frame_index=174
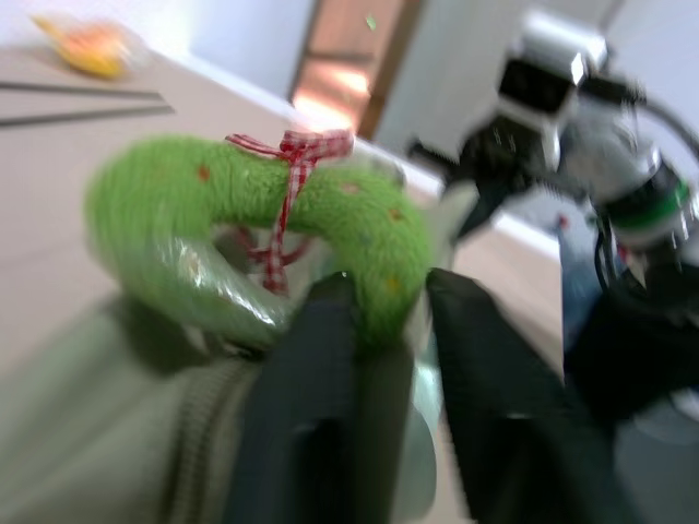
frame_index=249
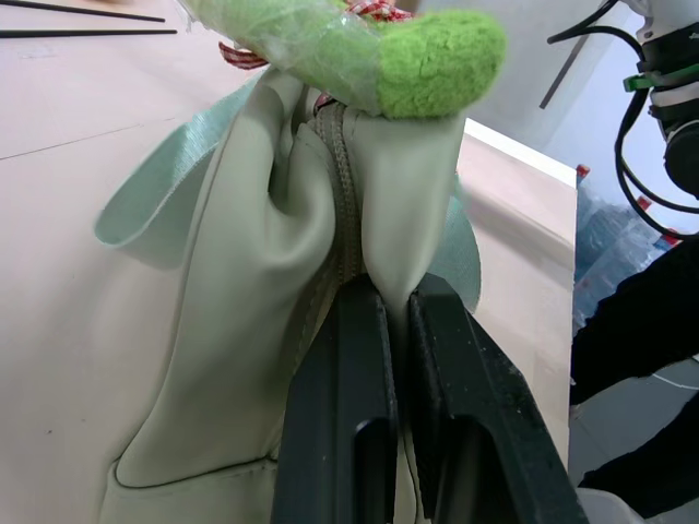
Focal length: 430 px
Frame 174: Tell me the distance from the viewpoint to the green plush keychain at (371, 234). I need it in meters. 0.098
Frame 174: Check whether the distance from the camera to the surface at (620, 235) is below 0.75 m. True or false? true
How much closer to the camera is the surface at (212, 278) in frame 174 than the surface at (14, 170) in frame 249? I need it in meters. 0.151
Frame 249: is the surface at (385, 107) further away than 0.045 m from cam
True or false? true
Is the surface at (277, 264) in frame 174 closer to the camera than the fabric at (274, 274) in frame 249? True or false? false
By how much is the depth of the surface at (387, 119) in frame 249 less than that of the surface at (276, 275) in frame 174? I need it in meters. 0.029
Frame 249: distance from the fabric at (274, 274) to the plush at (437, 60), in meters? 0.047
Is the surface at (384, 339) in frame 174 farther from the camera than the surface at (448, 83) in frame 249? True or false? true
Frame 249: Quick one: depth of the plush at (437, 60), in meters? 0.074
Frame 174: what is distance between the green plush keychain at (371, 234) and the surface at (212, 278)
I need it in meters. 0.039
